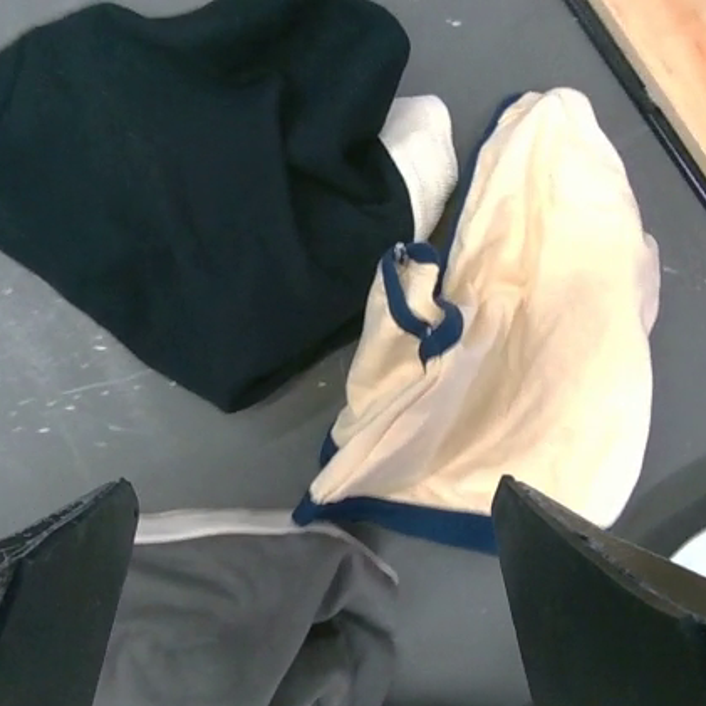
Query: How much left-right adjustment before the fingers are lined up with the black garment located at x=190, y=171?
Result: Left 47 mm.
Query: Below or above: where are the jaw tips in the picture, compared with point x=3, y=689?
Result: Above.
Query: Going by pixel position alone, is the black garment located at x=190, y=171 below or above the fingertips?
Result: Above.
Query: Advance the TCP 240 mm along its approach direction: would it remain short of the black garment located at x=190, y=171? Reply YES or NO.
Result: NO.
